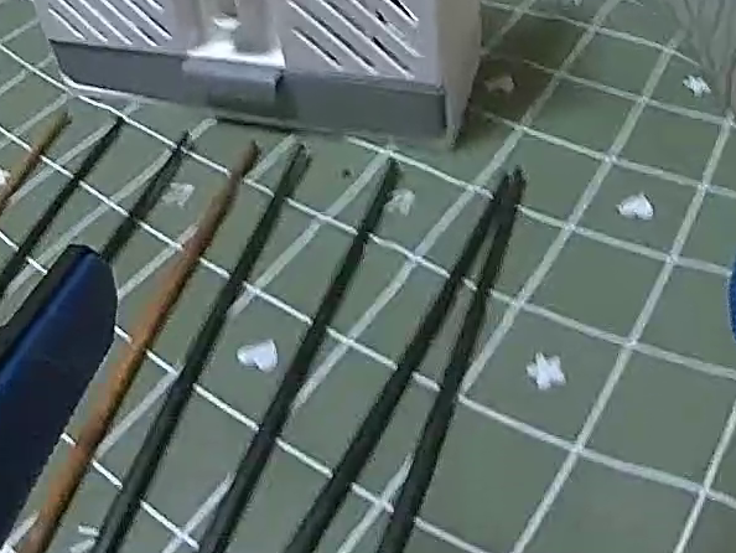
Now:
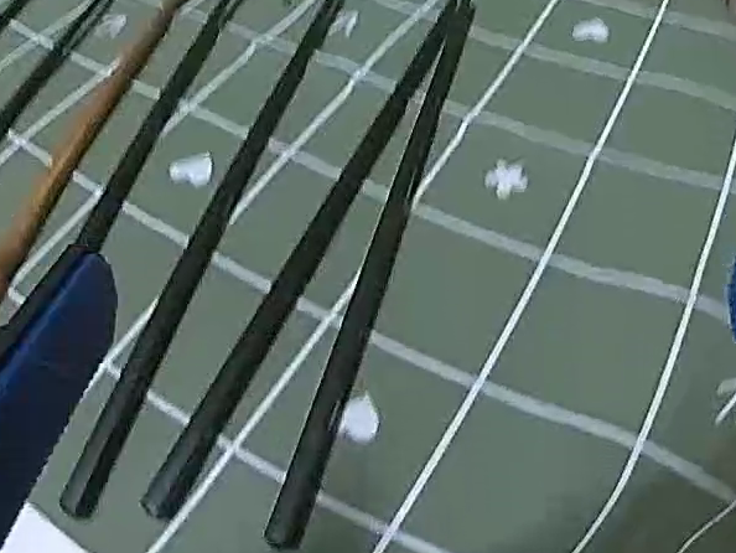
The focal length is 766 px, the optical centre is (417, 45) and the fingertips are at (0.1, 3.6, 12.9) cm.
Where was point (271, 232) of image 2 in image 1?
[332, 421]
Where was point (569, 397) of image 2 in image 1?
out of view
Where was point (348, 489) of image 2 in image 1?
out of view
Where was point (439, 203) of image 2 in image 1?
[484, 395]
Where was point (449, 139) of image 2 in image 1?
[495, 328]
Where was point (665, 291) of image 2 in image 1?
[682, 484]
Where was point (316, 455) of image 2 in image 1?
out of view
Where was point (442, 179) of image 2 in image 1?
[488, 370]
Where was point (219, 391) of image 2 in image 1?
out of view
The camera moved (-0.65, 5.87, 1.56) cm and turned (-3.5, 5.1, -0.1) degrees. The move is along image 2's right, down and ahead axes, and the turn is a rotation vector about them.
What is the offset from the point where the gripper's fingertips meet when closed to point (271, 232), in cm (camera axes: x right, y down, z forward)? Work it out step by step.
Same point in image 1: (332, 421)
Lens distortion: too large to triangulate
Depth ~ 23.9 cm
Right of the camera ~ -4.7 cm
Down from the camera ~ 6.0 cm
From the fingertips = (right, down, depth) - fingertips = (-4.7, 6.0, 23.9) - (0.1, 3.6, 12.9) = (-4.8, 2.4, 11.0) cm
Would closing now pinch that exact spot? no
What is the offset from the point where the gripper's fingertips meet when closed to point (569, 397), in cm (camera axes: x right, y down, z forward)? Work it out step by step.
Same point in image 1: out of view, so can't triangulate
Depth ~ 19.1 cm
Right of the camera ~ 4.2 cm
Down from the camera ~ 9.6 cm
From the fingertips = (right, down, depth) - fingertips = (4.2, 9.6, 19.1) - (0.1, 3.6, 12.9) = (4.1, 6.0, 6.2) cm
Would closing now pinch that exact spot? no
